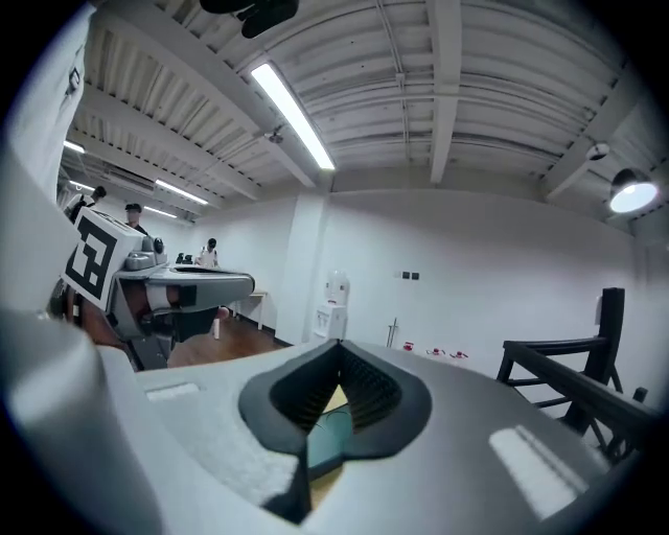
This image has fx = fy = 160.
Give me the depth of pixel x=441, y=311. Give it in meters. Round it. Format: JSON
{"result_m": 1.62}
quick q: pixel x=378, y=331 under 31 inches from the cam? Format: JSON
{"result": false}
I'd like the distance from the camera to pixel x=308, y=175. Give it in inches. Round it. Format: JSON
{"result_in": 80}
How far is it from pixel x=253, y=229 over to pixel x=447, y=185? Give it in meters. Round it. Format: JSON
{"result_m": 3.41}
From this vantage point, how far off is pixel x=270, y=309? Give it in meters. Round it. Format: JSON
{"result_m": 2.49}
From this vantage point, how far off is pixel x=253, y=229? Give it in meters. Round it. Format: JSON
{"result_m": 2.89}
